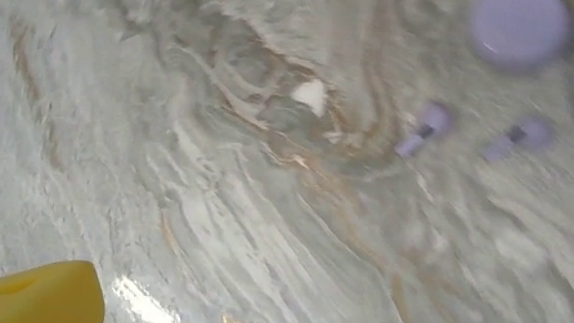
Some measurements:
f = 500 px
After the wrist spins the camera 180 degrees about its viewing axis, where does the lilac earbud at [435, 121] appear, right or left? Left.
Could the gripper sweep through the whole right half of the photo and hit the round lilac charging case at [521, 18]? Yes.
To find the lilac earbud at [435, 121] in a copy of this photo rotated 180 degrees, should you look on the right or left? Left.
